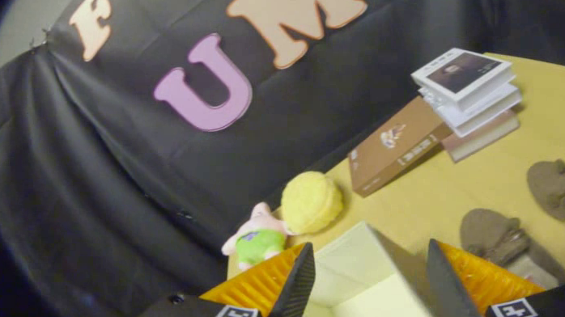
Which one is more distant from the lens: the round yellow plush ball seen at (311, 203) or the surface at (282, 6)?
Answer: the surface at (282, 6)
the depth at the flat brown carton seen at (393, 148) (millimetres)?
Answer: 544 mm
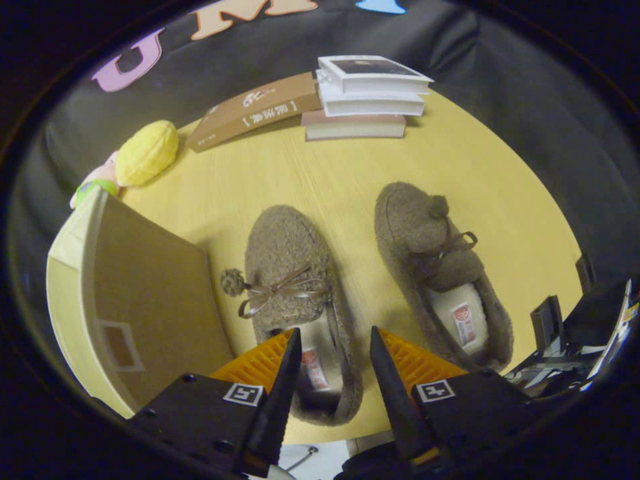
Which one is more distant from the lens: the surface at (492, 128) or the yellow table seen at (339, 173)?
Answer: the surface at (492, 128)
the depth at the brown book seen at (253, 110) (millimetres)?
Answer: 304 mm
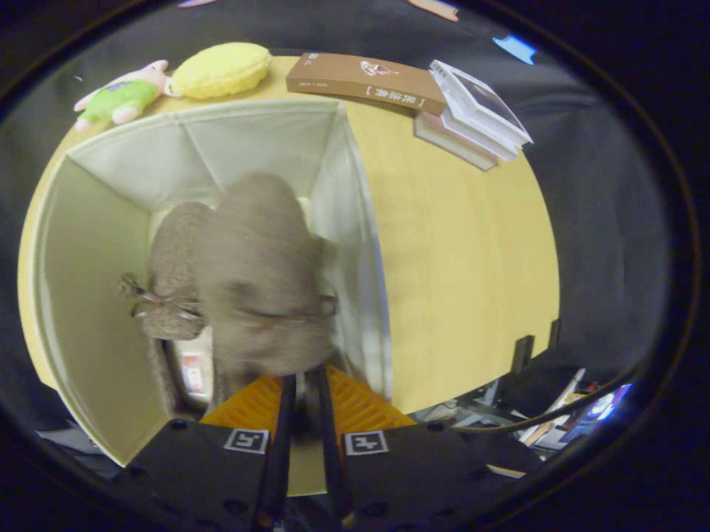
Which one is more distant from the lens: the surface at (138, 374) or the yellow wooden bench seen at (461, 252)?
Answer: the yellow wooden bench seen at (461, 252)
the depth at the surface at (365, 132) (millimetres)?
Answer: 321 mm
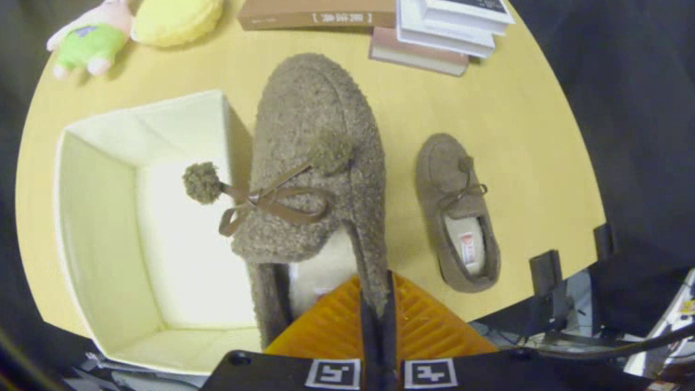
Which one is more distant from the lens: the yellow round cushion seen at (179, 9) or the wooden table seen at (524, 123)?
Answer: the wooden table
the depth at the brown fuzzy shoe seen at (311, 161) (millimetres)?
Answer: 127 mm
